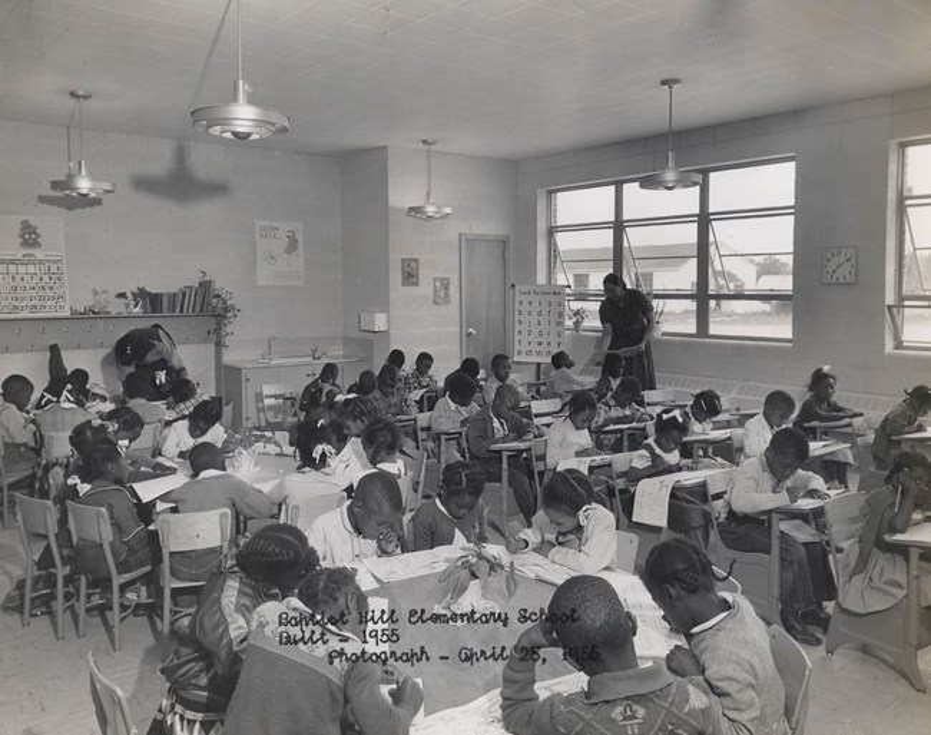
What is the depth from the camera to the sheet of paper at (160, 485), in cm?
422.7
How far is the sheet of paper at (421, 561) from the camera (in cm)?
303.1
